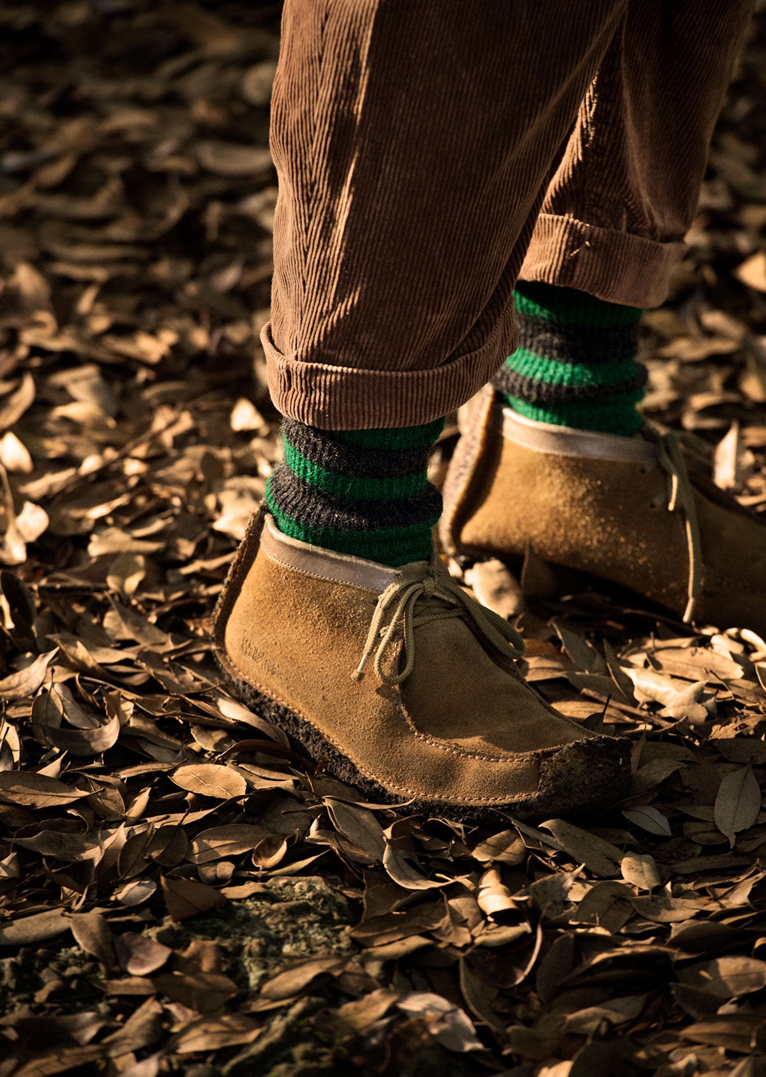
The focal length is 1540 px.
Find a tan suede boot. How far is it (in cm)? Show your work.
Location: (407, 685)
Opposite edges: (226, 582), (614, 801)
Apparent span = √((614 − 226)² + (801 − 582)²) = 446 px
True span ≈ 27.7 cm
Depth = focal length × true span / apparent span = 1540 × 27.7 / 446 = 95.6 cm
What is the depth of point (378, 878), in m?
0.902
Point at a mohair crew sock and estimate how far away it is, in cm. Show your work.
Location: (357, 490)
Opposite edges: (272, 475), (441, 505)
Apparent span = √((441 − 272)² + (505 − 475)²) = 172 px
True span ≈ 10.6 cm
Depth = focal length × true span / apparent span = 1540 × 10.6 / 172 = 94.9 cm
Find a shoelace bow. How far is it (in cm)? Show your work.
Location: (682, 505)
Opposite edges: (667, 432), (690, 619)
Apparent span = √((690 − 667)² + (619 − 432)²) = 188 px
True span ≈ 13.5 cm
Depth = focal length × true span / apparent span = 1540 × 13.5 / 188 = 110.6 cm
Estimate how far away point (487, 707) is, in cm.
95.0
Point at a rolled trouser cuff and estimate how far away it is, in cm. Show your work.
Location: (382, 386)
Opposite edges: (272, 397), (515, 348)
Apparent span = √((515 − 272)² + (397 − 348)²) = 248 px
True span ≈ 14.4 cm
Depth = focal length × true span / apparent span = 1540 × 14.4 / 248 = 89.4 cm
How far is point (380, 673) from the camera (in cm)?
94.6
